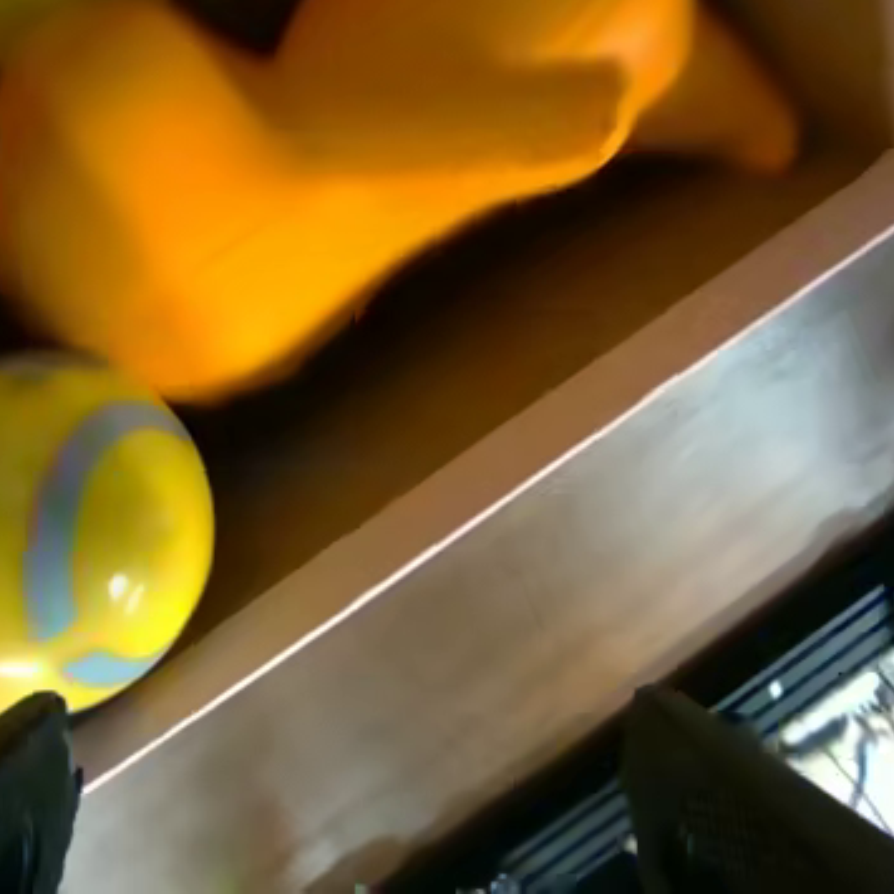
<question>so is the yellow toy located at (x=11, y=537) left of the tool tip or what
(Y/N)</question>
<answer>Y</answer>
<question>tell me up or down in the wrist image to point at the yellow toy located at (x=11, y=537)</question>
<answer>Up from the camera's view.</answer>
<question>What advance is still needed to bring the fingertips level with the yellow toy located at (x=11, y=537)? Answer in centimeters.</question>
<answer>1.8 cm more.</answer>
